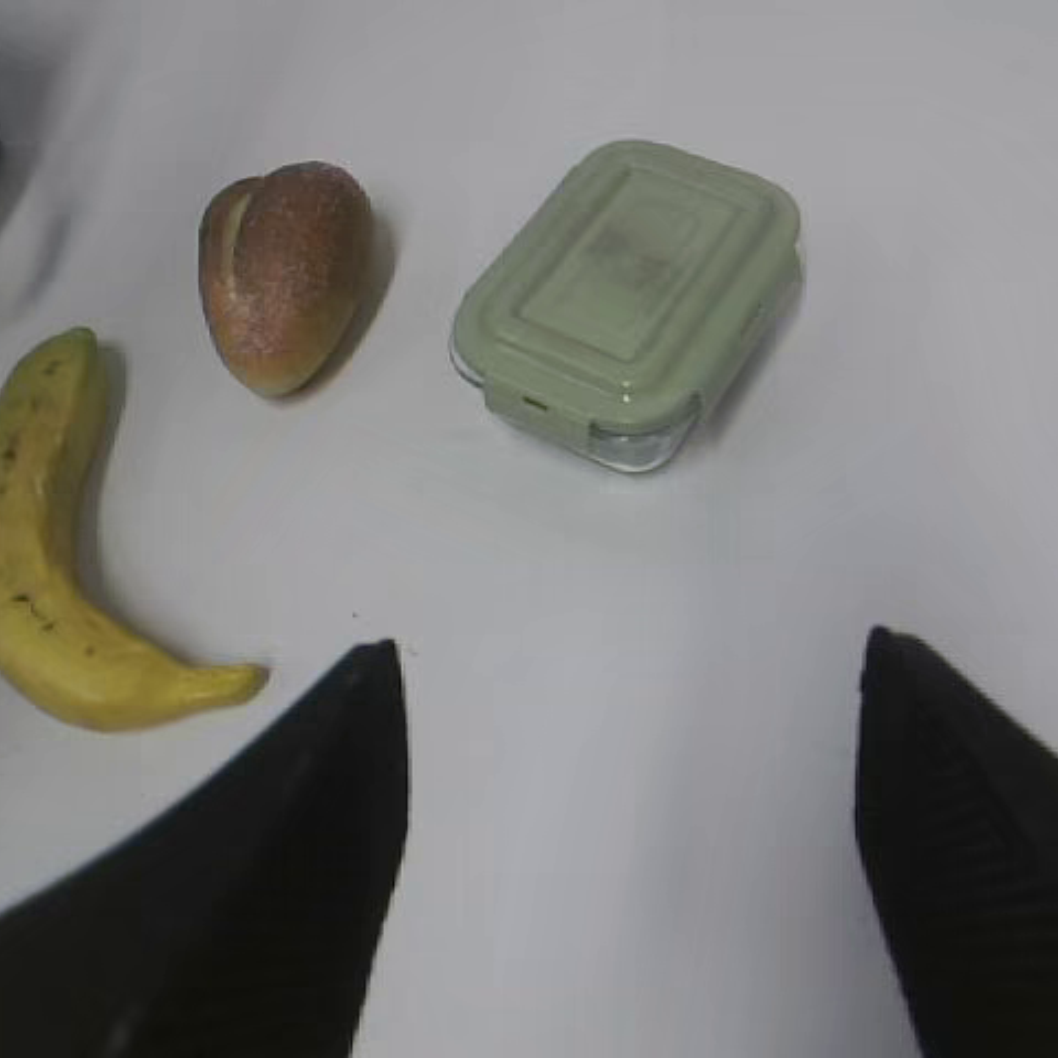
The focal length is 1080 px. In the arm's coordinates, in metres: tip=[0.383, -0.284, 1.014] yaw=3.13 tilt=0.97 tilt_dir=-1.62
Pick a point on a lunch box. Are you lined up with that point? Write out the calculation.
Lunch box: pixel (624, 289)
Going straight down, the gripper lands at: (579, 987)
Gap right in the picture ~ 0.014 m
Gap up in the picture ~ 0.236 m
Picture right, in the arm's axes = (cos(yaw), sin(yaw)) = (cos(3.13), sin(3.13)) = (-1.000, 0.012)
Picture up, in the arm's axes = (-sin(yaw), cos(yaw)) = (-0.012, -1.000)
Move = gap right * picture right + gap up * picture up = 0.014 * (-1.000, 0.012) + 0.236 * (-0.012, -1.000) = (-0.017, -0.236) m
Goal = tip + move = (0.383, -0.284) + (-0.017, -0.236) = (0.366, -0.520) m
Distance to move = sqrt((-0.017)**2 + (-0.236)**2) = 0.237 m
Lined up (within 0.02 m)? 0.237 >= 0.02, so no
